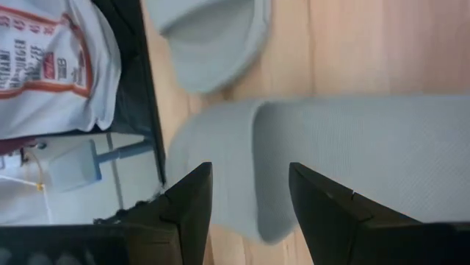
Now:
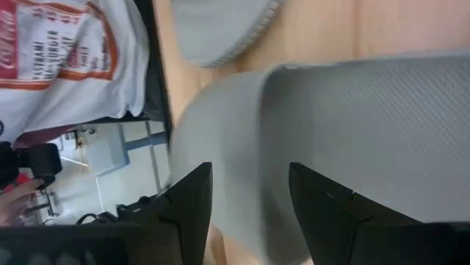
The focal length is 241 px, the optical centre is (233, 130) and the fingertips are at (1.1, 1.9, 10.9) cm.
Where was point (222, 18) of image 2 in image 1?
[214, 56]
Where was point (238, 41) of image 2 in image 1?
[227, 76]
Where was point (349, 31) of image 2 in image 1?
[308, 74]
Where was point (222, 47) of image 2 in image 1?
[215, 79]
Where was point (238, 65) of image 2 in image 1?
[224, 93]
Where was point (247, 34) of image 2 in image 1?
[235, 72]
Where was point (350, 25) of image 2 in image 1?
[309, 70]
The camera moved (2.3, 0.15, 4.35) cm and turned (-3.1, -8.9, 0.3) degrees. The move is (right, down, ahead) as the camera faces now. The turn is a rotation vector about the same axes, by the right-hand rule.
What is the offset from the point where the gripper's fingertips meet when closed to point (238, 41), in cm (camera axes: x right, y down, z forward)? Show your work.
Match in image 1: (227, 76)
Lens distortion: small
With the camera's turn undone = (227, 76) rotated by (3.1, 8.9, -0.3) degrees = (264, 62)
Parallax in x = 264 − 238 = 26 px
Pixels from centre = 264 − 233 = 31 px
Depth = (focal length × move right − pixels from centre × move ahead) / parallax = (241 × 2.3 − 31 × 4.35) / 26 = (554.3 − 134.85) / 26 = 419.45 / 26 = 16.1 cm
Right of the camera = (x − centre x) × depth / focal length = (238 − 233) × 16.1 / 241 = 0.3 cm
Down from the camera = (y − centre y) × depth / focal length = (41 − 130) × 16.1 / 241 = -5.9 cm
From the fingertips = (right, down, depth) − fingertips = (0.3, -5.9, 16.1) − (1.1, 1.9, 10.9) = (-0.8, -7.8, 5.2) cm
Between the fingers? no
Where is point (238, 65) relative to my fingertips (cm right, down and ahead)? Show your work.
Match in image 1: (224, 93)
Lens distortion: small
With the camera's turn undone = (224, 93) rotated by (3.1, 8.9, -0.3) degrees = (261, 79)
Parallax in x = 261 − 238 = 23 px
Pixels from centre = 261 − 233 = 28 px
Depth = (focal length × move right − pixels from centre × move ahead) / parallax = (241 × 2.3 − 28 × 4.35) / 23 = (554.3 − 121.8) / 23 = 432.5 / 23 = 18.8 cm
Right of the camera = (x − centre x) × depth / focal length = (238 − 233) × 18.8 / 241 = 0.4 cm
Down from the camera = (y − centre y) × depth / focal length = (65 − 130) × 18.8 / 241 = -5.1 cm
From the fingertips = (right, down, depth) − fingertips = (0.4, -5.1, 18.8) − (1.1, 1.9, 10.9) = (-0.7, -7.0, 7.9) cm
Between the fingers? no
